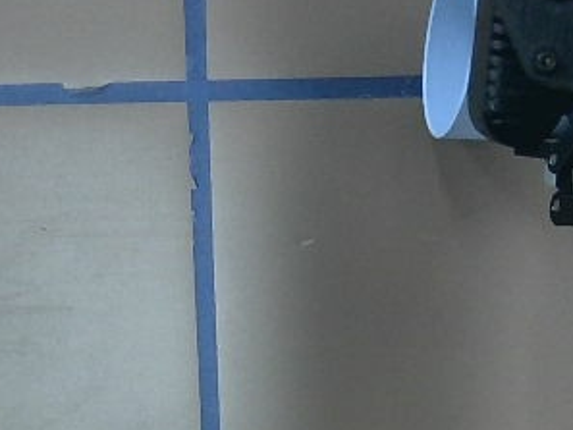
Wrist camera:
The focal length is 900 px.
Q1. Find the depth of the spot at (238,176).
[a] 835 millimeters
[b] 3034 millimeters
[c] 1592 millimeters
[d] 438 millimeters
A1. [d] 438 millimeters

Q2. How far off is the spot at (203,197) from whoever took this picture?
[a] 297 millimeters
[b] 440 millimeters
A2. [b] 440 millimeters

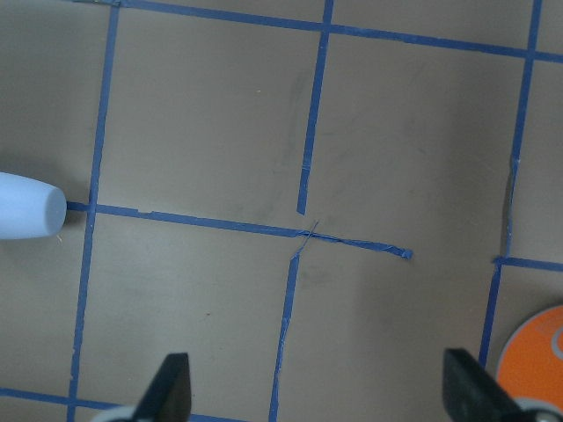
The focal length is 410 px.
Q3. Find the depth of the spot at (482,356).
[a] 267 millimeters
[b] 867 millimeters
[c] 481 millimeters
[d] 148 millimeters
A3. [c] 481 millimeters

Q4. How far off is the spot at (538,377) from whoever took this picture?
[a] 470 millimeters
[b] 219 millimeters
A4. [a] 470 millimeters

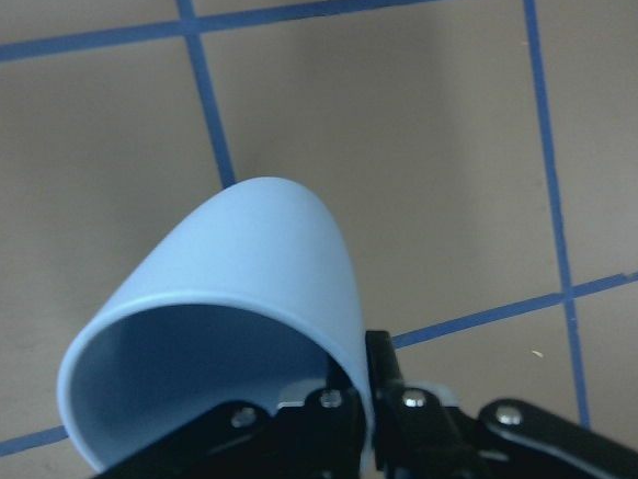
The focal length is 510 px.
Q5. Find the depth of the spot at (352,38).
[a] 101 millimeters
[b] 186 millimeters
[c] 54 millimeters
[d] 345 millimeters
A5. [d] 345 millimeters

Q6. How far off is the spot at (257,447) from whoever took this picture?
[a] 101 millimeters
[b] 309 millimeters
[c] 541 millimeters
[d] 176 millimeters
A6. [a] 101 millimeters

